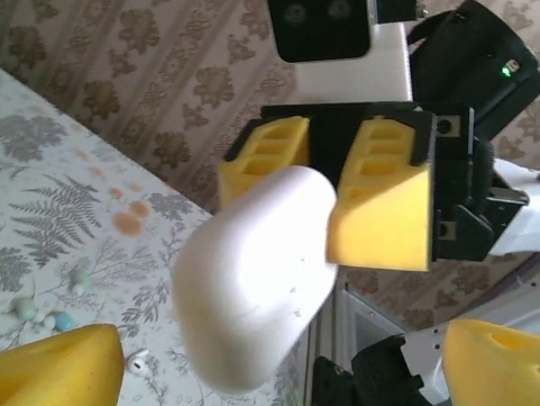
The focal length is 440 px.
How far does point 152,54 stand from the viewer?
0.67m

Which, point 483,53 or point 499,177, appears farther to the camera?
point 499,177

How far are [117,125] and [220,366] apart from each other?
2.326ft

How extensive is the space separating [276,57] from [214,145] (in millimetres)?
179

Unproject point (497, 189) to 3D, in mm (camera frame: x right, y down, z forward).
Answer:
(155, -9, 295)

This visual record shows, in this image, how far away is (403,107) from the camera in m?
0.16

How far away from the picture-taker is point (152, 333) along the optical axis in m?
0.49

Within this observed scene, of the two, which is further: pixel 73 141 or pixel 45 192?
pixel 73 141

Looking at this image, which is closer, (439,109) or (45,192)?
(439,109)

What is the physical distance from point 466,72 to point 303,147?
0.12 meters

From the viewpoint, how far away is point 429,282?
0.80m

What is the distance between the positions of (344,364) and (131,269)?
33.9 centimetres

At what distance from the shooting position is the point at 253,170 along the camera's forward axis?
15.0cm

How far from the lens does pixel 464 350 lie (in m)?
0.09

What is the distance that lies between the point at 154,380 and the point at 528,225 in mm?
372

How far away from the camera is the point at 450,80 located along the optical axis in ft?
0.76

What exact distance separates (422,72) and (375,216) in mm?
153

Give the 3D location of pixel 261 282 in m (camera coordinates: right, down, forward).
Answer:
(-0.002, 0.016, 0.091)

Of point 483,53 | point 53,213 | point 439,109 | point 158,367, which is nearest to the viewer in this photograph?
point 439,109

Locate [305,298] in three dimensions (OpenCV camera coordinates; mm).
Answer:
(9, 24, 110)

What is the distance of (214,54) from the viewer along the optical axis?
2.161ft

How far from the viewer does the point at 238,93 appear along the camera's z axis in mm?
683

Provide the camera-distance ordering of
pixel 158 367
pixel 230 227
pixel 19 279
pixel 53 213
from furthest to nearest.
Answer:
pixel 53 213 → pixel 158 367 → pixel 19 279 → pixel 230 227
